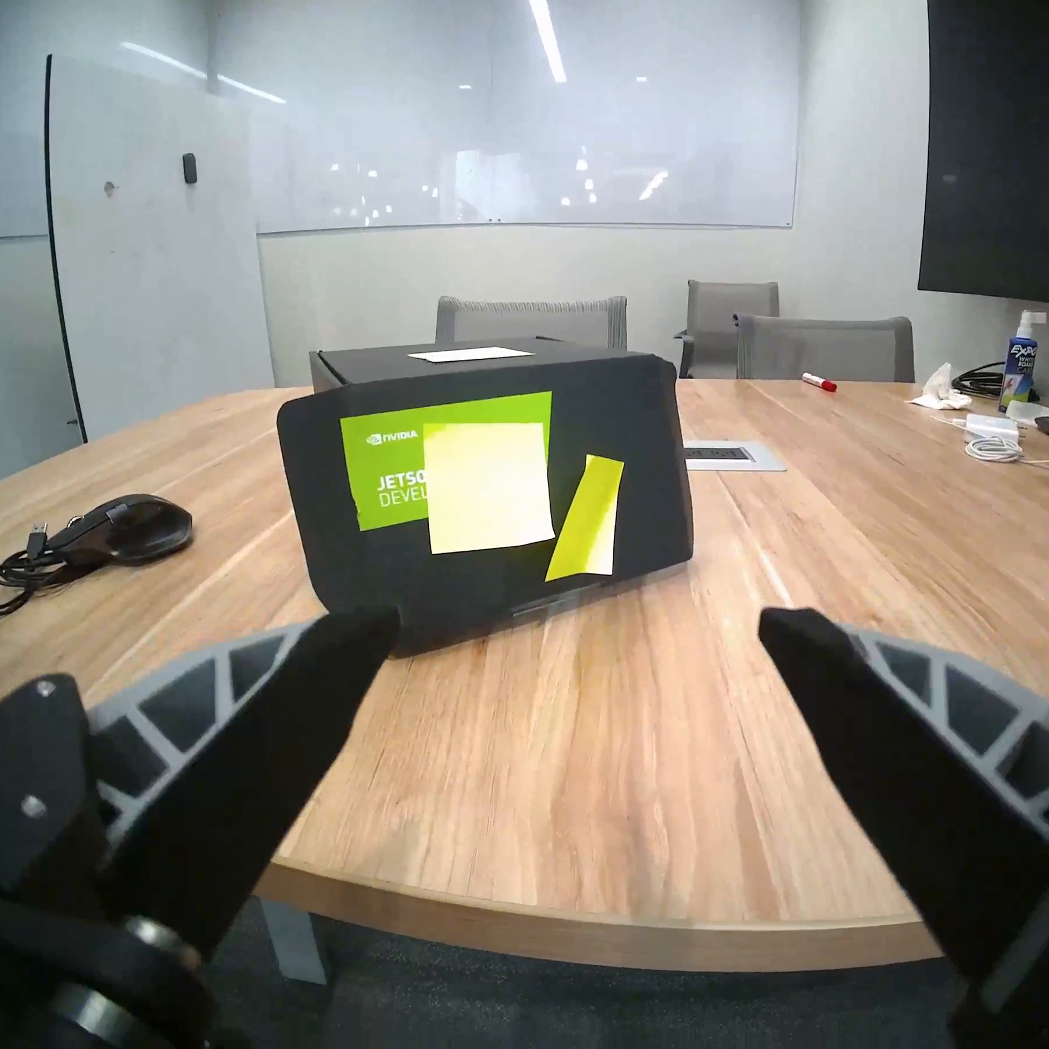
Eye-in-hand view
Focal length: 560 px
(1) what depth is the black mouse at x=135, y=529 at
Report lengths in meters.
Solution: 0.425 meters.
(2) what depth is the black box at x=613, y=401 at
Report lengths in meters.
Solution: 0.381 meters.
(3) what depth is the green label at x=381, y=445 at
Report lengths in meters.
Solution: 0.314 meters.
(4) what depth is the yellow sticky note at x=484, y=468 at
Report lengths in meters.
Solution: 0.338 meters.
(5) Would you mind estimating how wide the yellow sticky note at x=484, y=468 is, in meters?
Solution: 0.075 meters.
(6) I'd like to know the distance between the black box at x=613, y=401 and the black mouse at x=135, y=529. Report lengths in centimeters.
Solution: 40.7 centimeters.
